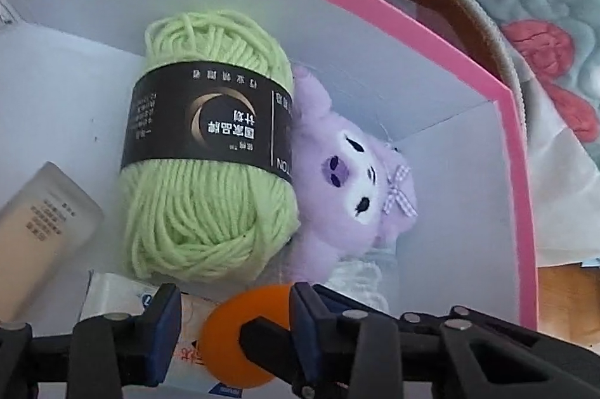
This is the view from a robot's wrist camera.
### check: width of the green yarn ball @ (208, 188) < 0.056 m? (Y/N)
N

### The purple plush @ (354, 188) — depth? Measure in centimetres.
22.9 cm

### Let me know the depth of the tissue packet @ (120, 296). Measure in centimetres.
19.6 cm

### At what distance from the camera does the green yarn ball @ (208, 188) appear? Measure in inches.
7.1 in

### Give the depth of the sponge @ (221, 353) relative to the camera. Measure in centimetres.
19.1 cm

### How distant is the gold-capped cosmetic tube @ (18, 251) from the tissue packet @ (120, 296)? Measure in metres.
0.049 m

